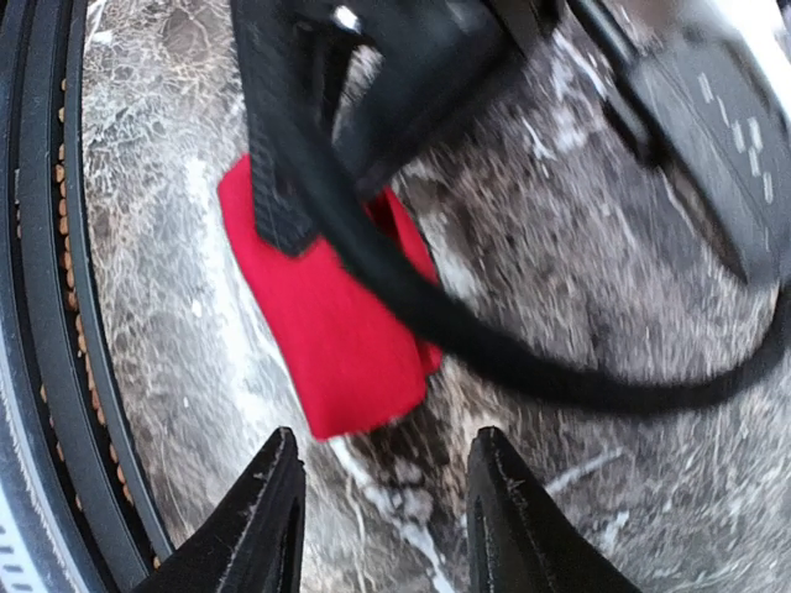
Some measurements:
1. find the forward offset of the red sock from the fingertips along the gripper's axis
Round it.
3 cm
